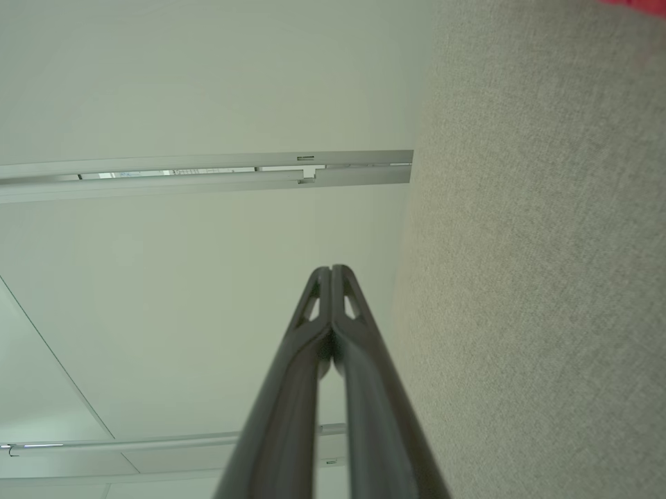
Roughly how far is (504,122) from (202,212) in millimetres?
537

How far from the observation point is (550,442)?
0.576 feet

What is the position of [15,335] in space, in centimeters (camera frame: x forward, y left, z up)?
(72.2, 71.3, -19.3)

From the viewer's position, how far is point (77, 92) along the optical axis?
49.4 centimetres

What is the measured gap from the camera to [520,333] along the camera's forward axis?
0.633 feet

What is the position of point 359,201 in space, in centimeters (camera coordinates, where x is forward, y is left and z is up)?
(68.7, -5.1, 9.6)

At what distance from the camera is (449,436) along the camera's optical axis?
0.959 ft

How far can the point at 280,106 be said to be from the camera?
561 millimetres

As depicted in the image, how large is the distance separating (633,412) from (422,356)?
230 millimetres

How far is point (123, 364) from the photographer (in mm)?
800

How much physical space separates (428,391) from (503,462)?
5.10 inches

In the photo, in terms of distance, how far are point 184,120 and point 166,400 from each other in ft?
2.374

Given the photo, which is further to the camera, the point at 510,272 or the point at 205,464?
the point at 205,464

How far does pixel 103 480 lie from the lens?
1049 millimetres

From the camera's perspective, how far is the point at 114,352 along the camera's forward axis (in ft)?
2.542

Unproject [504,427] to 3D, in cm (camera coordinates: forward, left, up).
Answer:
(21.3, -10.5, -11.0)

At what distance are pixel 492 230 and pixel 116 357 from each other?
0.878 meters

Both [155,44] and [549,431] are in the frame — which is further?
[155,44]

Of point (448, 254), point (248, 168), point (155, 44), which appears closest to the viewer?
point (448, 254)

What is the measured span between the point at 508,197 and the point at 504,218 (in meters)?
0.013

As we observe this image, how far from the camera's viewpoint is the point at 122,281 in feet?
2.209

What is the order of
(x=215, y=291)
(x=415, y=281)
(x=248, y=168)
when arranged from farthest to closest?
1. (x=215, y=291)
2. (x=248, y=168)
3. (x=415, y=281)

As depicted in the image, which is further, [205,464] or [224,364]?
[205,464]
